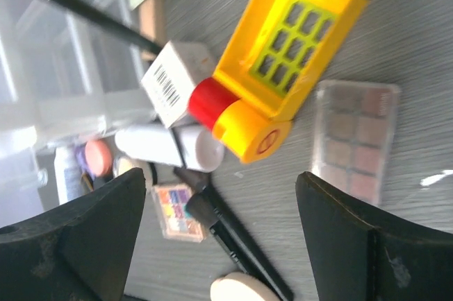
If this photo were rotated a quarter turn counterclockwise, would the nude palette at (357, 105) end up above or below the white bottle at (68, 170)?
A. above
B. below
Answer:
A
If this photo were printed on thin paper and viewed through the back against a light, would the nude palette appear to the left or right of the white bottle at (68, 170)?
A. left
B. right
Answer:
A
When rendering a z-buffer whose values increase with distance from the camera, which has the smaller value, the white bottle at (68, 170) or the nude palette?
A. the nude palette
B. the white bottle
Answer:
A
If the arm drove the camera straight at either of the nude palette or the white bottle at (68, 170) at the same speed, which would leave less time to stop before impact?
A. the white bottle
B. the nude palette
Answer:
B
